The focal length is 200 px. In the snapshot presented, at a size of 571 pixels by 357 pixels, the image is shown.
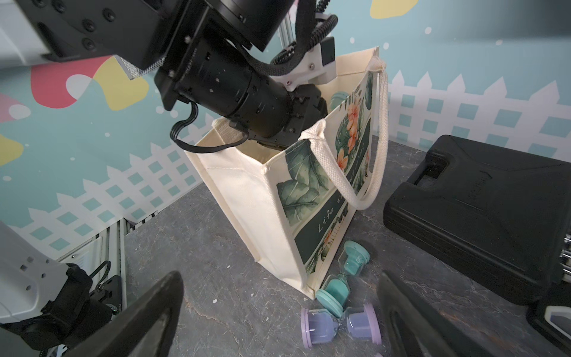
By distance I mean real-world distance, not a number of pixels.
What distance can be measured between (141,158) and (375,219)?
2.104 feet

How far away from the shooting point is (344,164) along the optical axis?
0.891ft

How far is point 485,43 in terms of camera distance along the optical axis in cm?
35.4

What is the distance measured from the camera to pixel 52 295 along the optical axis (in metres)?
0.297

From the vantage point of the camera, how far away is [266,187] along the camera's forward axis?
185 millimetres

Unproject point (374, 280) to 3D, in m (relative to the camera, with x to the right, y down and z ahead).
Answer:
(0.153, 0.163, 0.325)

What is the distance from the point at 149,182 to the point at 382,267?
661 mm

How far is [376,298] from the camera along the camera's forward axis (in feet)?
1.007

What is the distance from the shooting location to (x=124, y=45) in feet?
0.416

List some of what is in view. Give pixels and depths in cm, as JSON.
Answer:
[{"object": "table teal hourglass", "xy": [343, 278], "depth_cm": 32.8}, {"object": "table purple hourglass", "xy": [340, 324], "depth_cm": 29.2}]

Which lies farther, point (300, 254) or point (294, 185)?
point (300, 254)

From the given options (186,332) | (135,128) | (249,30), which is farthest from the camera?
(135,128)

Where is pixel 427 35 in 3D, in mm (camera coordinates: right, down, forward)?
(305, -265, 413)

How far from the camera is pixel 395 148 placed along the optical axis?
1.726ft

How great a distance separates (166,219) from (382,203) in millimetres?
558

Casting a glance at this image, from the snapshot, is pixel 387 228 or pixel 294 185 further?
pixel 387 228

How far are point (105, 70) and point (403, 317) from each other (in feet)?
2.209

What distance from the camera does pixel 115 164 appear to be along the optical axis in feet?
1.822
